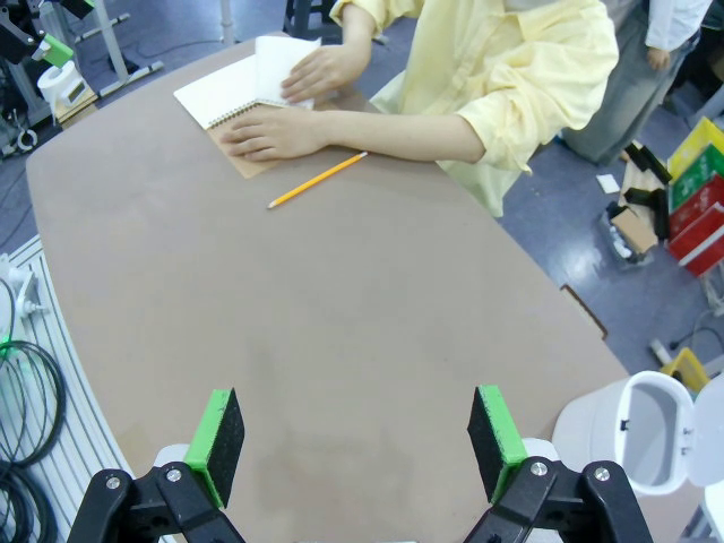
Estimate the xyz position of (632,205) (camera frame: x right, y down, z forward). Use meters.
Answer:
(1.437, -0.408, 1.825)

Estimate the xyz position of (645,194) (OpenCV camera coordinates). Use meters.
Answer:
(1.520, -0.474, 1.803)

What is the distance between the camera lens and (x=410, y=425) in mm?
451

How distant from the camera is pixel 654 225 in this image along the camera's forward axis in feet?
5.855

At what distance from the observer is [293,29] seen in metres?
2.110

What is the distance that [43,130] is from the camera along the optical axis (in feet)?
5.670

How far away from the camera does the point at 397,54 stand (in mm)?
2167

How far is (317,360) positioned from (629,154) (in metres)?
2.417

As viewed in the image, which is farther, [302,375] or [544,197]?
[544,197]

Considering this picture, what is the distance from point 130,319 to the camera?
46.7 cm

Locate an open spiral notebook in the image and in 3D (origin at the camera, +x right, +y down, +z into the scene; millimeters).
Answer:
(221, 95), at (-251, -332, 651)

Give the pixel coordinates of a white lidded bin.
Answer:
(628, 430)

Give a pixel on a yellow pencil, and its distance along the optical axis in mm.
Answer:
(318, 180), 582 mm

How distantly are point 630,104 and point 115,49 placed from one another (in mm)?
2606

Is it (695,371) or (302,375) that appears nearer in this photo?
(302,375)

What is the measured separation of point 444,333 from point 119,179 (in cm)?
54.0

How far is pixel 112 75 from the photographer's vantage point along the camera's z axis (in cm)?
202.7

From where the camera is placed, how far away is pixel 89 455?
50.6 cm

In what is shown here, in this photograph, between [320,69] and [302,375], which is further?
[320,69]

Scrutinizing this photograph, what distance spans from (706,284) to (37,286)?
2709mm
